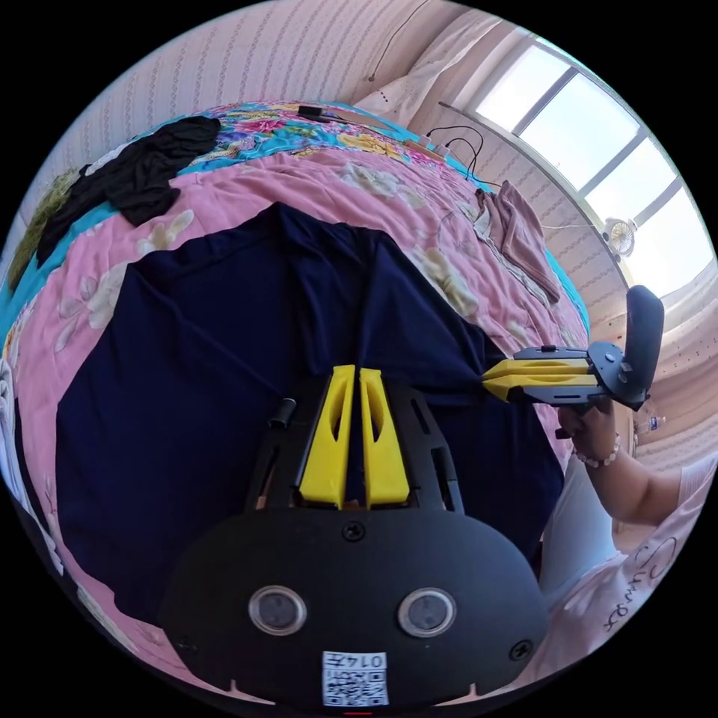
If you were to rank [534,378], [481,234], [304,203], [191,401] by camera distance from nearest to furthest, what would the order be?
[191,401] < [534,378] < [304,203] < [481,234]

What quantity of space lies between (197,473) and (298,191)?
12.29 inches

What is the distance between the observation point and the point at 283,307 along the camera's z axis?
0.163 meters

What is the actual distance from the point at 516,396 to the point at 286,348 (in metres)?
0.208

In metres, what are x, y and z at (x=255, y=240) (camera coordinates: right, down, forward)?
(-0.101, -0.120, 0.165)

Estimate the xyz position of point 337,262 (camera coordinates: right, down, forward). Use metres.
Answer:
(-0.022, -0.100, 0.188)

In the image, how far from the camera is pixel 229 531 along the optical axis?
0.137ft

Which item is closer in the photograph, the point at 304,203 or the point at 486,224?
the point at 304,203

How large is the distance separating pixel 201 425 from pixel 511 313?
40.4cm

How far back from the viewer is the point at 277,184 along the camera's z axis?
198 mm

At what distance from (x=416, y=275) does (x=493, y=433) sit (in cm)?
19.0

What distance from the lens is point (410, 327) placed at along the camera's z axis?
195 millimetres

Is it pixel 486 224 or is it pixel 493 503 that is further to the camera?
pixel 486 224

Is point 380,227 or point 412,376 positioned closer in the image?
point 412,376

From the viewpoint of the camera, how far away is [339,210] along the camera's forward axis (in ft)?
0.721

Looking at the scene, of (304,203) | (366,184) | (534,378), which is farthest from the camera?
(366,184)

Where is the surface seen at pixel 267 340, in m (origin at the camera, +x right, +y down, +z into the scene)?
(-0.072, -0.020, 0.152)

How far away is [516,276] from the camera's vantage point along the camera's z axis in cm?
35.2

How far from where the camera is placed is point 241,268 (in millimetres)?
156

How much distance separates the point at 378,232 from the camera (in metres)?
0.207

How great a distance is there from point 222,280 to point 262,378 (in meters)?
0.094

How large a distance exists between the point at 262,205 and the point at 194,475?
27.6cm

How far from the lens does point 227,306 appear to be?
14.5 centimetres
